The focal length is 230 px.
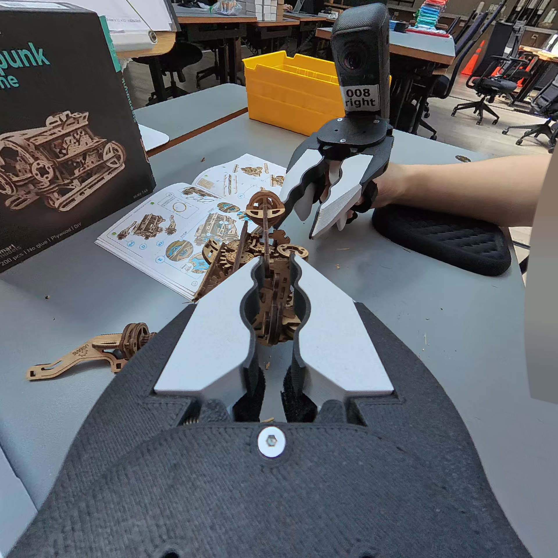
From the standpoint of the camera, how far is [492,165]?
0.31 m

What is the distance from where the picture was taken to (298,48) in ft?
11.60

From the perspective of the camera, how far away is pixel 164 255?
257 millimetres

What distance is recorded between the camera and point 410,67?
1434 mm

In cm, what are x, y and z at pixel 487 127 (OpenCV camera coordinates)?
(305.5, -222.5, 343.0)

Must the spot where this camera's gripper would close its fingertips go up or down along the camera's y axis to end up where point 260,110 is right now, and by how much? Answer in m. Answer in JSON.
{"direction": "up", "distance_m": 0.366}

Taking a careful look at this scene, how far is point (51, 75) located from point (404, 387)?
0.33 meters

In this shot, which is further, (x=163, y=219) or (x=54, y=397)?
(x=163, y=219)

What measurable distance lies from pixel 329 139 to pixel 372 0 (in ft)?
24.23

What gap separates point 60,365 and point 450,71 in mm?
6873

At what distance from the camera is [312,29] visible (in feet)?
11.86

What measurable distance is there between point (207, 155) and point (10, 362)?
1.246 ft

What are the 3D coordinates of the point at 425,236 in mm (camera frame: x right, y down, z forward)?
(195, -56, 310)

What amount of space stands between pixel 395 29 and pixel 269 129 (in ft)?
9.16

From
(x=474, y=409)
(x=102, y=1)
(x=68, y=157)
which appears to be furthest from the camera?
(x=102, y=1)

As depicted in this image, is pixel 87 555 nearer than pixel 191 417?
Yes

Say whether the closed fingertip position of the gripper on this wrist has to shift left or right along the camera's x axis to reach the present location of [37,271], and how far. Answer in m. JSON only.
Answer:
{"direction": "left", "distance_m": 0.238}

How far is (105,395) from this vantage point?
0.06 metres

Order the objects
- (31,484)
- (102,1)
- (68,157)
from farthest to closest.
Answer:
(102,1), (68,157), (31,484)

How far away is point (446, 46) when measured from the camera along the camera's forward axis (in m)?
1.54

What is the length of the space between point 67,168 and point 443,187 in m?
0.44

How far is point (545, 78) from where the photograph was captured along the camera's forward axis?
4.04 meters

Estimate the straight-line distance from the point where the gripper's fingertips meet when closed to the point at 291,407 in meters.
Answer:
0.12

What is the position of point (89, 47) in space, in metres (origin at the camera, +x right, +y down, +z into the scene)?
(-0.167, -0.204, 0.206)

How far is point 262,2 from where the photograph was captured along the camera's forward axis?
2.35 meters

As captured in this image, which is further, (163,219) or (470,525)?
(163,219)

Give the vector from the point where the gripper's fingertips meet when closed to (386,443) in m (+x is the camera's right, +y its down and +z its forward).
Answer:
(0.024, 0.049, -0.103)
